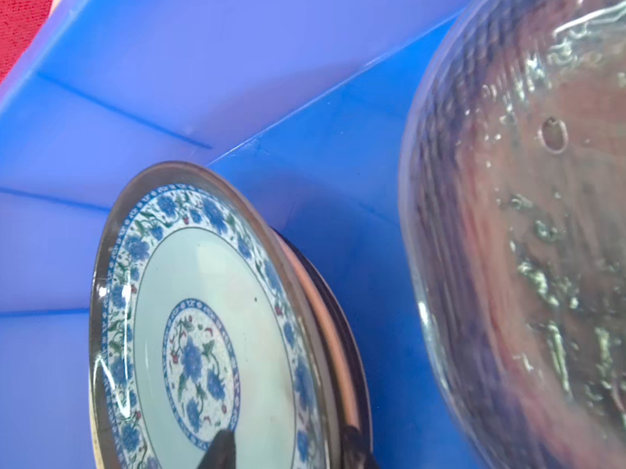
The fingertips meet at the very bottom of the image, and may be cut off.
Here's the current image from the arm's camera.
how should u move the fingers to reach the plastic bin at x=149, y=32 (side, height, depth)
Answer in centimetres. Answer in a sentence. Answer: The plastic bin at x=149, y=32 is 4.2 cm to the left, 8.8 cm up and 7.5 cm forward.
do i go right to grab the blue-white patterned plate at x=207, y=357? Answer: no
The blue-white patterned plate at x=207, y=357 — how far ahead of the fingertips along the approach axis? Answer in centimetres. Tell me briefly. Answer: Still 5.2 cm.
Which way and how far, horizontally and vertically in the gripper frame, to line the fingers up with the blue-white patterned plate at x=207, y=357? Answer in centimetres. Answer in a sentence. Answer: The alignment correction needed for the blue-white patterned plate at x=207, y=357 in gripper coordinates is 2.9 cm to the left and 2.0 cm down.
